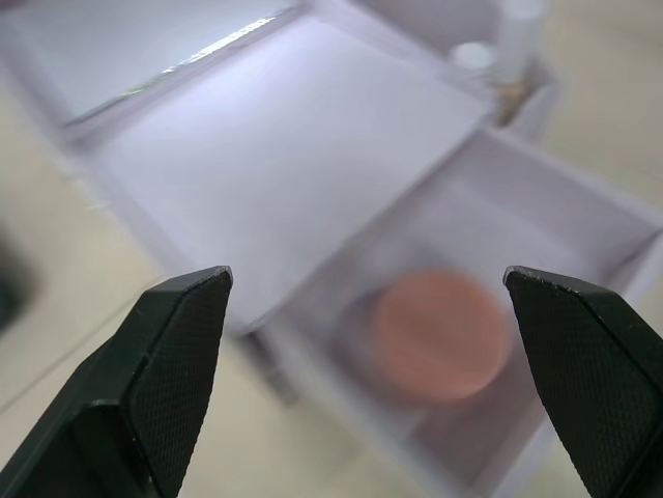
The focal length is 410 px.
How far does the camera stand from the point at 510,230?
21.1 cm

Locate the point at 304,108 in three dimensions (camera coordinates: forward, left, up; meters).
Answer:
(0.204, 0.013, 0.069)

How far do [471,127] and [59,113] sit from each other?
212 millimetres

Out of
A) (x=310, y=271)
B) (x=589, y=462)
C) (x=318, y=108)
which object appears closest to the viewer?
(x=589, y=462)

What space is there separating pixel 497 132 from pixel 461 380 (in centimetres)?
12.1

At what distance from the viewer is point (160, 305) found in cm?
7.1

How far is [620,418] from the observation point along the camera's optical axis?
0.06 metres

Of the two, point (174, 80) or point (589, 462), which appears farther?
point (174, 80)

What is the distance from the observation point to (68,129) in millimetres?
209

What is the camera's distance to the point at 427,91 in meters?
0.20

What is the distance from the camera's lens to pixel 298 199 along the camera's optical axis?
0.565ft

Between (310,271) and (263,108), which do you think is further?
(263,108)

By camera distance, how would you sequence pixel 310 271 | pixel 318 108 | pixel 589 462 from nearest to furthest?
1. pixel 589 462
2. pixel 310 271
3. pixel 318 108

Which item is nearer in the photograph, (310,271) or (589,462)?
(589,462)

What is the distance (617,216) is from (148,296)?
194 millimetres

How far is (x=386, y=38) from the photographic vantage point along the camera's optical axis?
22.5 centimetres

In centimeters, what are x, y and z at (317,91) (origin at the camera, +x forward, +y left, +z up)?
(20.9, 0.6, 7.9)

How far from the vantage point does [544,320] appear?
83 mm

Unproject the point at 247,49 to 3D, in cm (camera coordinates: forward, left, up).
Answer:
(22.6, 4.6, 11.0)

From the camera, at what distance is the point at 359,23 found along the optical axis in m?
0.23

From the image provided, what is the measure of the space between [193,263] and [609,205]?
18.1cm

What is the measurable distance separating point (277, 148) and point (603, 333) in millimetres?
155

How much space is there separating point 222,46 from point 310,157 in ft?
0.32
